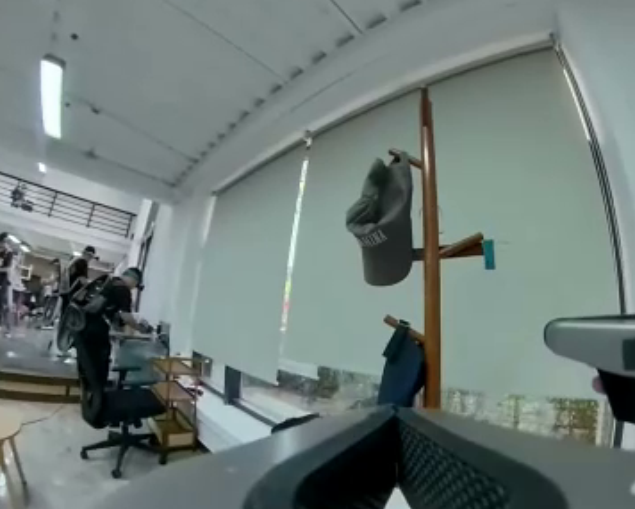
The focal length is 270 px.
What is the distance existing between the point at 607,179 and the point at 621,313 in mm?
511

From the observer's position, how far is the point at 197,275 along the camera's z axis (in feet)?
10.520

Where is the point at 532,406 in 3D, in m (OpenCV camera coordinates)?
(0.826, 0.610, 0.746)

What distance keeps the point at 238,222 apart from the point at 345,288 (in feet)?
5.263

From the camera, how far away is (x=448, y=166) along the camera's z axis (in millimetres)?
1163

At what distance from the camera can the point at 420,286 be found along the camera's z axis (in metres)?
1.123

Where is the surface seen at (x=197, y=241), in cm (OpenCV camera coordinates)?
(-145.8, -15.9, 327.3)

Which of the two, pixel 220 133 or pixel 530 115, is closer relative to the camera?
pixel 530 115

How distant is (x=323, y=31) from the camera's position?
1.528 m

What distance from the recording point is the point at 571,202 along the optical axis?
72.3cm

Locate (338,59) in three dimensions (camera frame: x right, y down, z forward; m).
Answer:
(0.080, -1.317, 1.636)

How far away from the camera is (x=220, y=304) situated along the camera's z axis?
8.379 ft

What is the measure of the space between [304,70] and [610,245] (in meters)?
2.192

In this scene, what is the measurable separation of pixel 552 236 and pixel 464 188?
1.456 feet

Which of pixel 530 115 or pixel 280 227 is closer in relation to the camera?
pixel 530 115

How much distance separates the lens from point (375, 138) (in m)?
1.570

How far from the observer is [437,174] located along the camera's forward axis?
1198 millimetres

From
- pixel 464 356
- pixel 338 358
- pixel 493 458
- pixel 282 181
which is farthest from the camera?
pixel 282 181

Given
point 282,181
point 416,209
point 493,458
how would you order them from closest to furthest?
point 493,458 < point 416,209 < point 282,181

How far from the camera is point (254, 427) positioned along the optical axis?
5.779 ft

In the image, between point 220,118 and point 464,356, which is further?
point 220,118

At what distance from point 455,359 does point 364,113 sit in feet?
5.296

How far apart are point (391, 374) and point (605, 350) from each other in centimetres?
37.1
